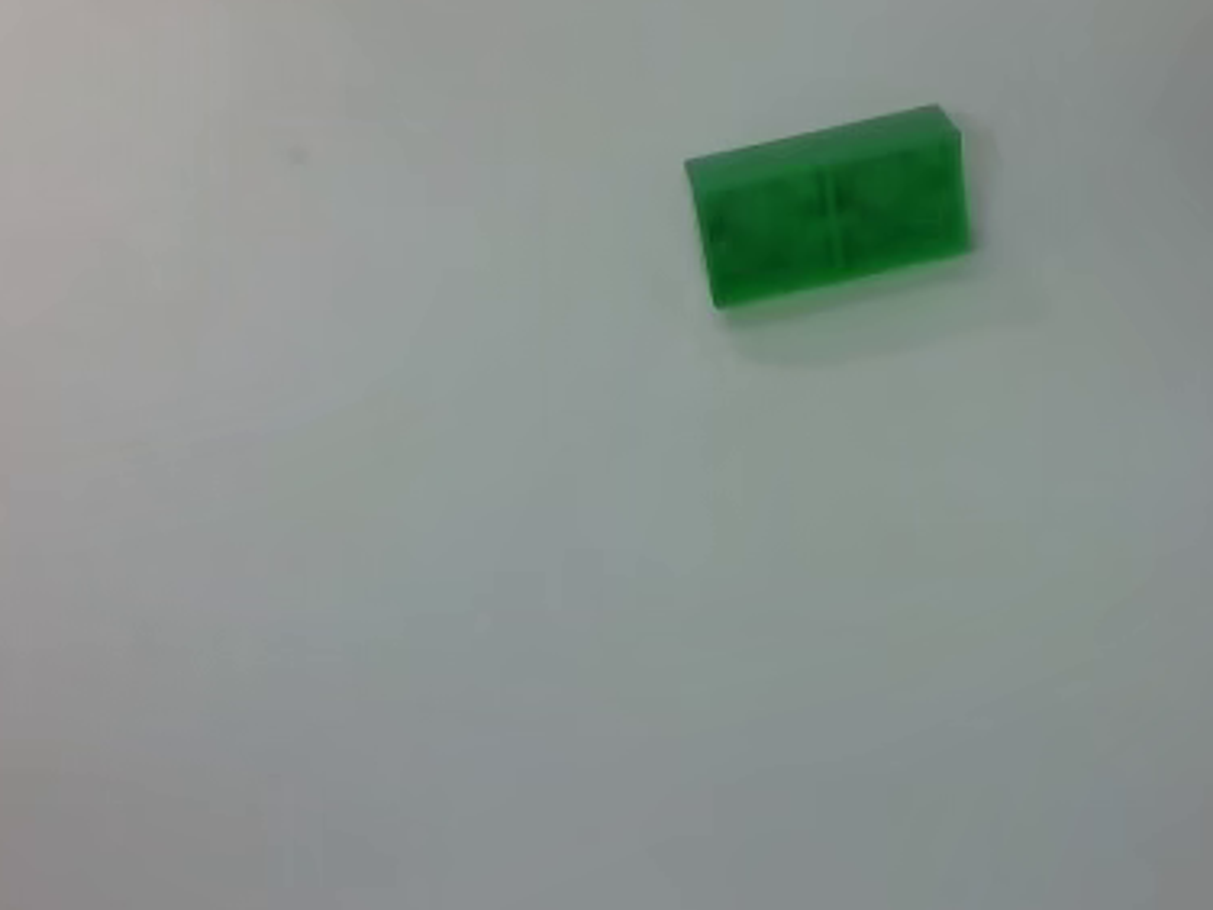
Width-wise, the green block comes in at 0.7 inches.
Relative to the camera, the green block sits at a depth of 8.9 inches.
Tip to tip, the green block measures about 1.2 inches.
